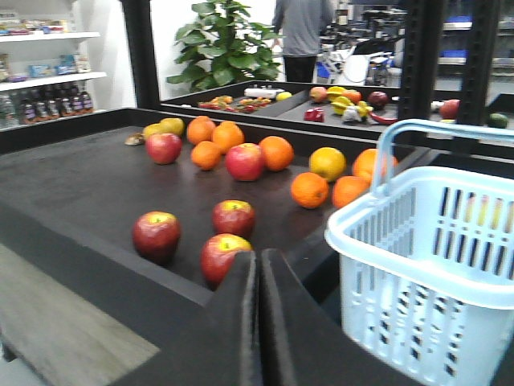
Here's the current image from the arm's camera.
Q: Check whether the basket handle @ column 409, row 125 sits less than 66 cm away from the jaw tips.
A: Yes
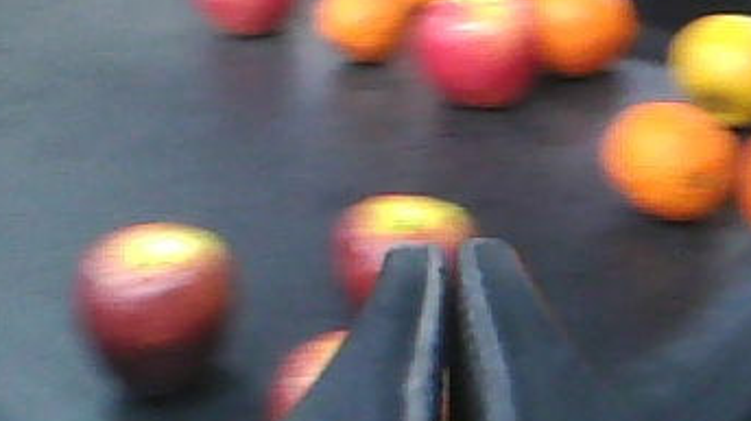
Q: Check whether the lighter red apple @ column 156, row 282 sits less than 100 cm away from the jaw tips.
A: Yes
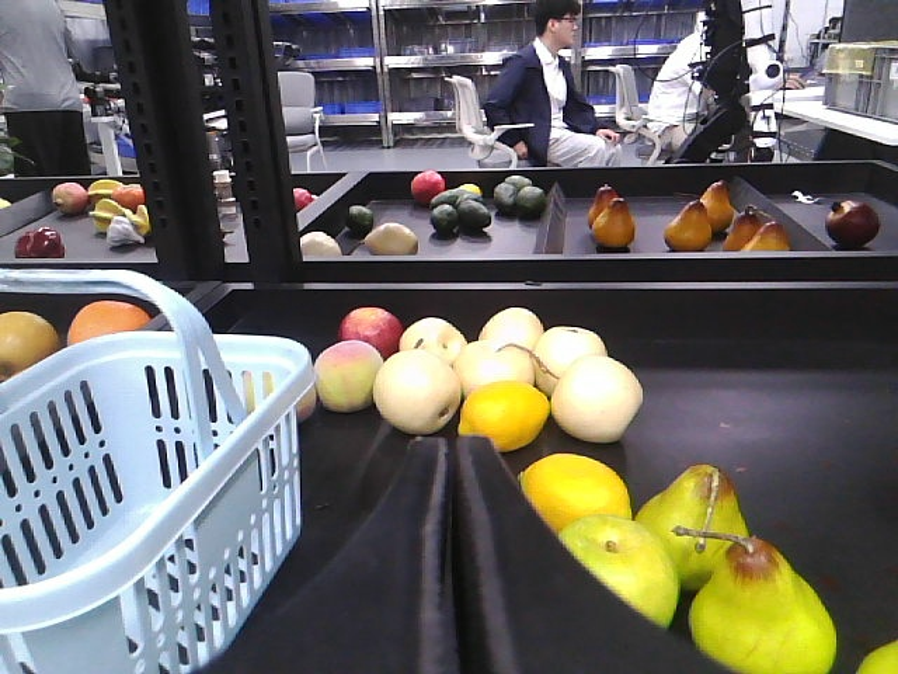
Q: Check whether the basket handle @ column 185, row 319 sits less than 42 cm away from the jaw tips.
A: Yes
